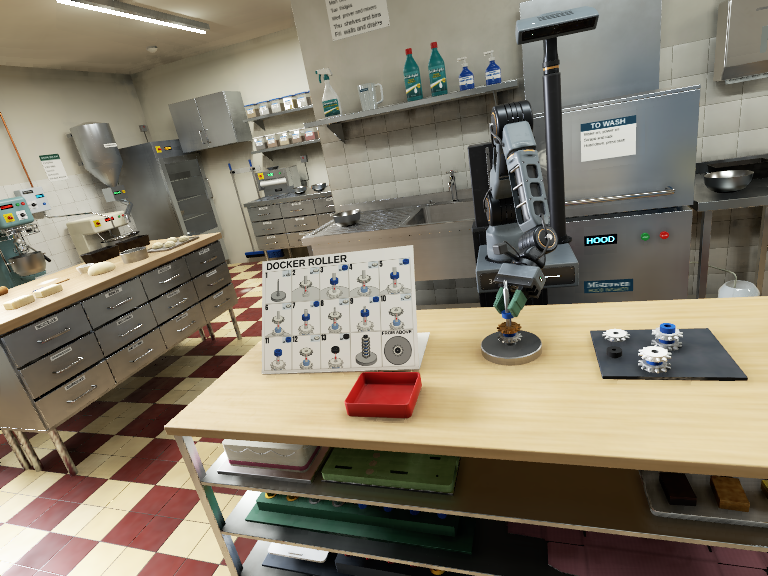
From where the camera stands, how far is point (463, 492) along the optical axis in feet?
2.912

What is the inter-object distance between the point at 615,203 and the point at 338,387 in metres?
1.483

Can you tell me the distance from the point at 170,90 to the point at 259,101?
125.9 cm

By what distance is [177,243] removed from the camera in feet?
10.312

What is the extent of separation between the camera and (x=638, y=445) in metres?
0.700

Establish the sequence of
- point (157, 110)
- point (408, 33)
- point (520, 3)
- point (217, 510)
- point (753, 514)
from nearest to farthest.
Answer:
point (753, 514), point (217, 510), point (520, 3), point (408, 33), point (157, 110)

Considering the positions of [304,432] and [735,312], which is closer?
[304,432]

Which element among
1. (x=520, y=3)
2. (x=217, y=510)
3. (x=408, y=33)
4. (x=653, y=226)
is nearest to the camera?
(x=217, y=510)

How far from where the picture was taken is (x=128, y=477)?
85.49 inches

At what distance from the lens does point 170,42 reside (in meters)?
4.491

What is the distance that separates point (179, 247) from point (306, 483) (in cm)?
245.8

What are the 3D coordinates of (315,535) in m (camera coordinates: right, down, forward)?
(-0.164, 0.594, 1.048)

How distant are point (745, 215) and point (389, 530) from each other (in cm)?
250.2

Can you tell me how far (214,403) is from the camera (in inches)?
41.44

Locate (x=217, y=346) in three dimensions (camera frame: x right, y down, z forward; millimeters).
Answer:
(-1341, 471, 3517)

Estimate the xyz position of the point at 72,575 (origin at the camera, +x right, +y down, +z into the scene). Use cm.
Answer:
(-119.8, 110.6, 168.0)

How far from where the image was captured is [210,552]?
1668 millimetres

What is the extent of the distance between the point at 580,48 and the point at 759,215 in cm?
129.7

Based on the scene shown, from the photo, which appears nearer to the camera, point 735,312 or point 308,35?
point 735,312

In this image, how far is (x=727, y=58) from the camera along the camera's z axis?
79.00 inches

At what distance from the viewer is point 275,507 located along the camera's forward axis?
3.669 ft

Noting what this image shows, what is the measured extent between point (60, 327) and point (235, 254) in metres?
4.024

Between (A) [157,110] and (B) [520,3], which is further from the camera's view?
(A) [157,110]
